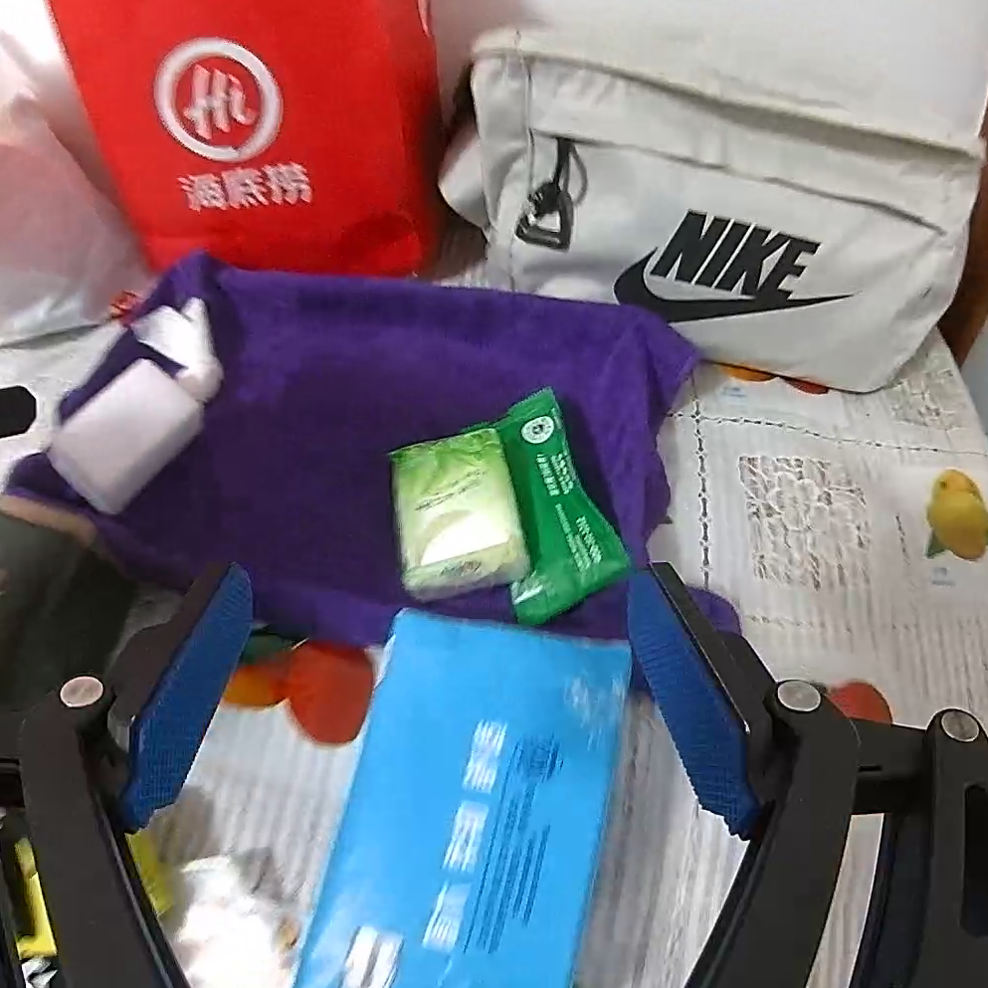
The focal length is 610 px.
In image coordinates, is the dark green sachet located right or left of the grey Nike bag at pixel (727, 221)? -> Left
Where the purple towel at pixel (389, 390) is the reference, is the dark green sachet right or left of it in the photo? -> Right
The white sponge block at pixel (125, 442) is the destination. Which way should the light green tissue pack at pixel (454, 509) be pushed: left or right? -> Left
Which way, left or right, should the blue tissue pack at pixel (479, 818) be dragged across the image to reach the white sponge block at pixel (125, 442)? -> Left
